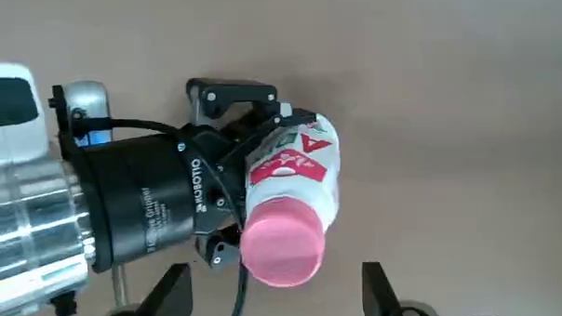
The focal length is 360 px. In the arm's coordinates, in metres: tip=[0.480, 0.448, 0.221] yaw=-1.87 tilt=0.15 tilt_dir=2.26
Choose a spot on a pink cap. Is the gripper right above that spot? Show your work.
Pink cap: at (283, 244)
Where the gripper would land: (283, 254)
Offset right in the picture: about 0.000 m
Offset up in the picture: about 0.005 m
Picture right, in the arm's axes = (cos(yaw), sin(yaw)) = (cos(-1.87), sin(-1.87)) = (-0.295, -0.956)
Picture up, in the arm's axes = (-sin(yaw), cos(yaw)) = (0.956, -0.295)
Move = offset right * picture right + offset up * picture up = 0.000 * (-0.295, -0.956) + 0.005 * (0.956, -0.295) = (0.005, -0.001) m
Target = tip + move = (0.480, 0.448) + (0.005, -0.001) = (0.485, 0.447) m
Length of the move = sqrt(0.005^2 + (-0.001)^2) = 0.005 m
Lined up (within 0.02 m)? 0.005 < 0.02, so yes
